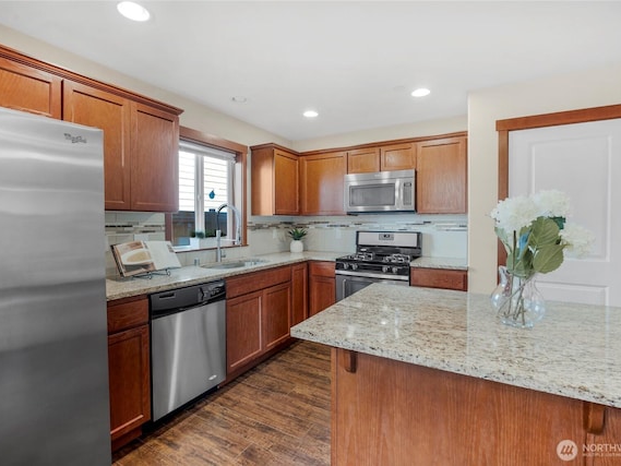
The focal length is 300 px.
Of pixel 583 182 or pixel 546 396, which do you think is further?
pixel 583 182

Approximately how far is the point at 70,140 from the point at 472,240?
287 cm

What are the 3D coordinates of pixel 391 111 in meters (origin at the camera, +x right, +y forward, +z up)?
(0.84, 3.16, 1.26)

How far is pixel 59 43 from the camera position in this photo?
189 centimetres

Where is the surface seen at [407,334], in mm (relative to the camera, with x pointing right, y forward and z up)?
(336, 1053, -353)

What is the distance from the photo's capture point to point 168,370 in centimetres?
195

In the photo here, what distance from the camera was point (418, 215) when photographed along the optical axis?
11.8 ft

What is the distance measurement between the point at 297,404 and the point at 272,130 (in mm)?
3006

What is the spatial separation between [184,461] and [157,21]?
2.46m

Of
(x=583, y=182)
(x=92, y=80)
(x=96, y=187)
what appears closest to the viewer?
(x=96, y=187)

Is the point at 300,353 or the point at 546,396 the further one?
the point at 300,353

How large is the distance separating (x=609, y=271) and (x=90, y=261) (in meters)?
3.37

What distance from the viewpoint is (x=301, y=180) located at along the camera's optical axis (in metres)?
3.98

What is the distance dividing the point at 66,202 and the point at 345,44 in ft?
5.84

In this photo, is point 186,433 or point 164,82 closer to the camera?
point 186,433

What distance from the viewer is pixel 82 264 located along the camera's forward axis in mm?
1386

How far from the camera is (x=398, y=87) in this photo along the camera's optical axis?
2568 millimetres

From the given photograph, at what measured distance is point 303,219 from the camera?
4316 millimetres

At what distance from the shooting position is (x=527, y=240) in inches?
40.8

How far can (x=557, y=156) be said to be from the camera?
239 cm

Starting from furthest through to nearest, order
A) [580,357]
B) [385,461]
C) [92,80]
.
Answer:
1. [92,80]
2. [385,461]
3. [580,357]

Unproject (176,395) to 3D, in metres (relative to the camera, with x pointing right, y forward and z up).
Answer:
(-0.90, 2.01, -1.09)

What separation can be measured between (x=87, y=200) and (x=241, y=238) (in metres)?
2.05
